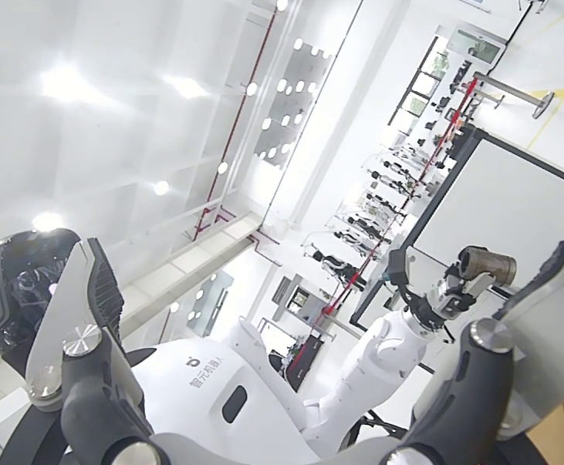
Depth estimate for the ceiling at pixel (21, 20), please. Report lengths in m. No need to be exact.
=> 2.51 m
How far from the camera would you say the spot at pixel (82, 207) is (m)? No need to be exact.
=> 3.89 m
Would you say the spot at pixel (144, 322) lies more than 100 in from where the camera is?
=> yes
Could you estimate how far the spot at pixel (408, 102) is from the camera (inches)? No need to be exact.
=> 204 in
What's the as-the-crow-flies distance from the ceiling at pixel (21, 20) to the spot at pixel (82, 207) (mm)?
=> 1860 mm
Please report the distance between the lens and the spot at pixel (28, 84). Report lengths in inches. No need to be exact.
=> 110 in
